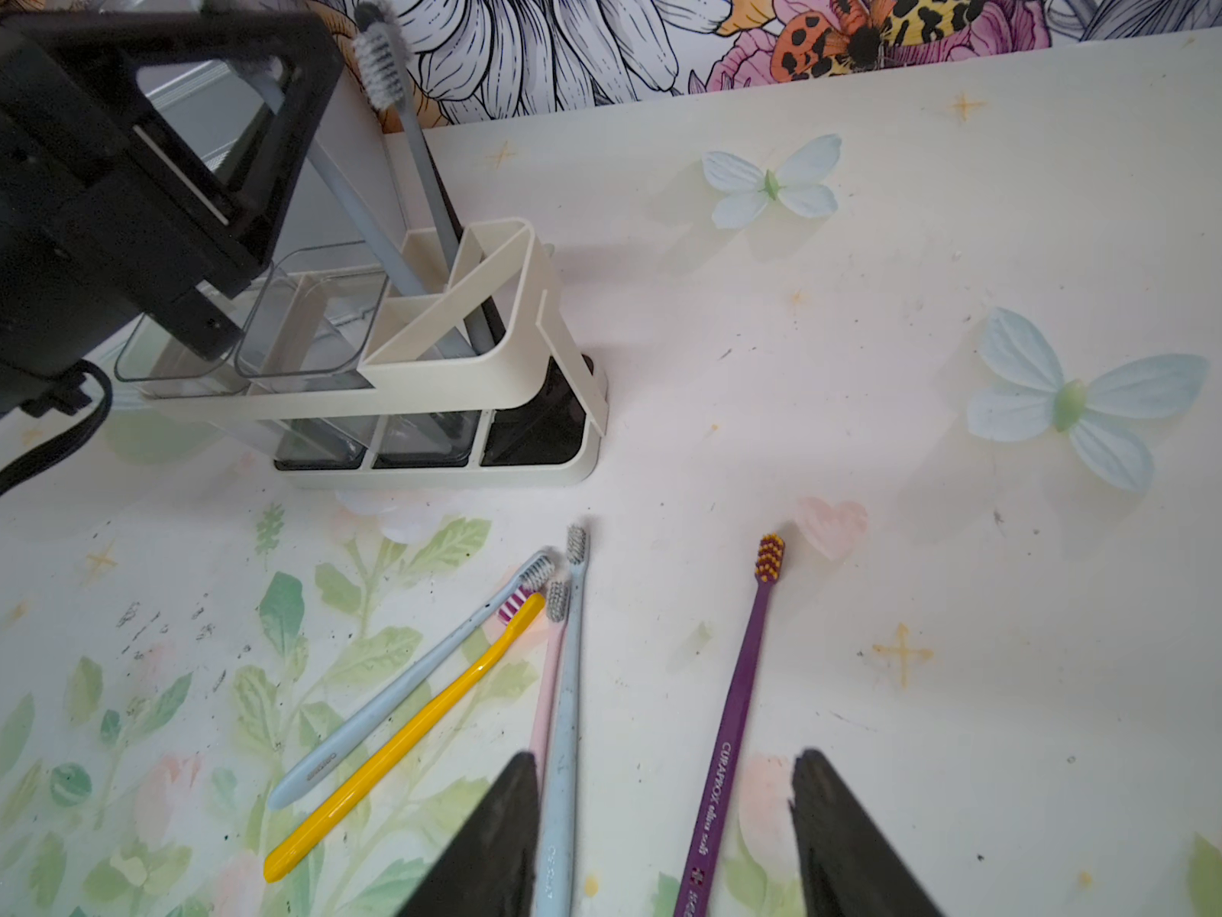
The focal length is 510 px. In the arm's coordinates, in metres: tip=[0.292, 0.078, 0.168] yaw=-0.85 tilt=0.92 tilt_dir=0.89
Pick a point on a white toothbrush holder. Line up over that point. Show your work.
White toothbrush holder: at (451, 380)
Going straight down, the gripper lands at: (739, 753)
Error right in the image ≈ -0.113 m
Error up in the image ≈ 0.140 m
Image right, in the arm's axes = (cos(yaw), sin(yaw)) = (cos(-0.85), sin(-0.85)) = (0.660, -0.751)
Image up, in the arm's axes = (-sin(yaw), cos(yaw)) = (0.751, 0.660)
Move = error right × image right + error up × image up = -0.113 × (0.660, -0.751) + 0.140 × (0.751, 0.660) = (0.031, 0.177) m
Goal = tip + move = (0.292, 0.078) + (0.031, 0.177) = (0.323, 0.255) m
Distance to move = √(0.031² + 0.177²) = 0.180 m
Lined up before moving (within 0.02 m)? 0.180 ≥ 0.02, so no
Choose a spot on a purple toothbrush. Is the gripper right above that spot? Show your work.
Purple toothbrush: at (738, 700)
Going straight down, the gripper lands at: (739, 753)
Error right in the image ≈ 0.001 m
Error up in the image ≈ 0.021 m
Image right, in the arm's axes = (cos(yaw), sin(yaw)) = (cos(-0.85), sin(-0.85)) = (0.660, -0.751)
Image up, in the arm's axes = (-sin(yaw), cos(yaw)) = (0.751, 0.660)
Move = error right × image right + error up × image up = 0.001 × (0.660, -0.751) + 0.021 × (0.751, 0.660) = (0.016, 0.013) m
Goal = tip + move = (0.292, 0.078) + (0.016, 0.013) = (0.308, 0.091) m
Distance to move = √(0.016² + 0.013²) = 0.021 m
Lined up (within 0.02 m)? 0.021 ≥ 0.02, so no
